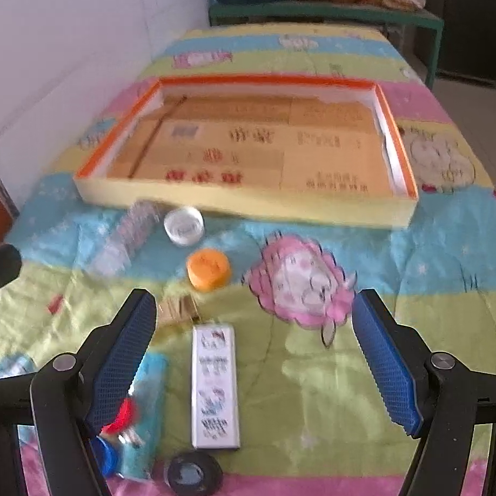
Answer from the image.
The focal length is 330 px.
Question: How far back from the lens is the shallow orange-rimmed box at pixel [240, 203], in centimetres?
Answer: It's about 26.2cm away.

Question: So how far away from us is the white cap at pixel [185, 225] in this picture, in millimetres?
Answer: Roughly 260mm from the viewpoint.

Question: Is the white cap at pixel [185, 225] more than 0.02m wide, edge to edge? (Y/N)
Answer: Y.

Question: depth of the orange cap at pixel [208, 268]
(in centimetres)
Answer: Looks like 22.6cm.

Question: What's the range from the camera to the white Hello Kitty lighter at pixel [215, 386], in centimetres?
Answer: Around 16.7cm.

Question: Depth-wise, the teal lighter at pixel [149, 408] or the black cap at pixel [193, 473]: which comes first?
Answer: The black cap, I think.

